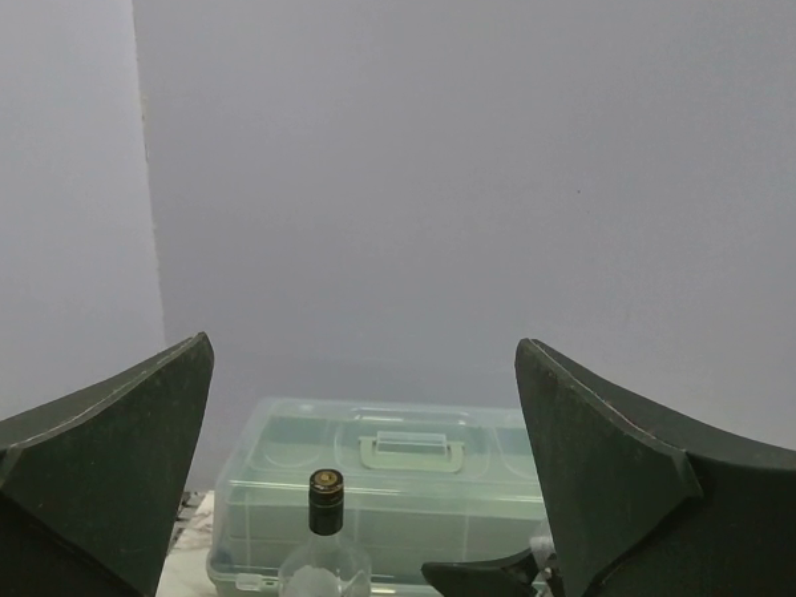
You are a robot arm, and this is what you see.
The vertical direction in the picture that takes the wine bottle to the plastic box at pixel (440, 477) is up.
Given the location of the wine bottle at pixel (331, 567), the move that brings the black cap at pixel (324, 483) there in camera terms is 0 centimeters to the right, 8 centimeters down and 1 centimeter forward.
As viewed by the camera, the plastic box at pixel (440, 477) sits, relative to the gripper fingers, on the right.
